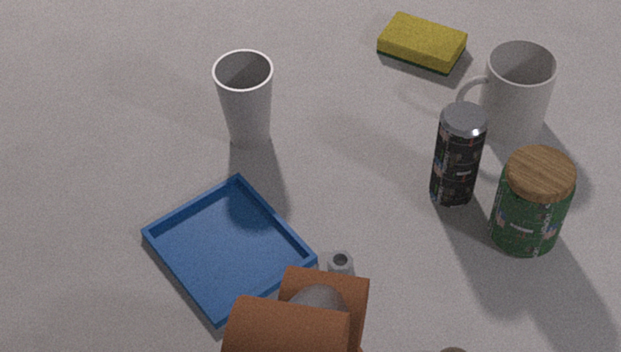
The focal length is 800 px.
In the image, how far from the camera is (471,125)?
0.85m

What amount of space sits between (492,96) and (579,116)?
150 millimetres

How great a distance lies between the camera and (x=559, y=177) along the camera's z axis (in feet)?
2.71

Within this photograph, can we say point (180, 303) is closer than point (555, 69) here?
Yes

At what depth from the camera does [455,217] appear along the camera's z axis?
0.94 metres

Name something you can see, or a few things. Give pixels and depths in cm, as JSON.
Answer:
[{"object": "tray", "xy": [227, 247], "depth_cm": 91.3}, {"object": "nut", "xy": [340, 257], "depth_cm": 89.8}]

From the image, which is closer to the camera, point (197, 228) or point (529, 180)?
point (529, 180)

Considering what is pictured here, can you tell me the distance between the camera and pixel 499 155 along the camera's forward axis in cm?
99.8

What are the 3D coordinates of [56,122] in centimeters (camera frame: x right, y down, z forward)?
(-33.5, -7.0, 104.8)

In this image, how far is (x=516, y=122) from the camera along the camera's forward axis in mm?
976

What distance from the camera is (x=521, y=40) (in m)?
0.98

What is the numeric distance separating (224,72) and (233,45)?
0.599ft

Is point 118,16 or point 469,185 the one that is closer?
point 469,185

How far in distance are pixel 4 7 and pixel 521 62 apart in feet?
2.51

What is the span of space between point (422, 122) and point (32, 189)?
0.50 metres

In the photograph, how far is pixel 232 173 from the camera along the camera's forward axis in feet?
3.24

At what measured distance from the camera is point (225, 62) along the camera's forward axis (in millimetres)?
960

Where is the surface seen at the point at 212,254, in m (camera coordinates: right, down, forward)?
(-0.112, 0.090, 0.907)
